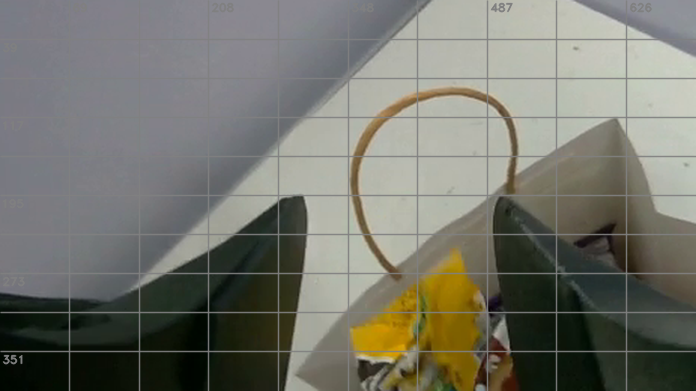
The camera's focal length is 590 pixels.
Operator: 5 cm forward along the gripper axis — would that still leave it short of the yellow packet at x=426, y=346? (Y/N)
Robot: N
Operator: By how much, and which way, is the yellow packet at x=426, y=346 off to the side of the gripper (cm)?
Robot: right: 1.4
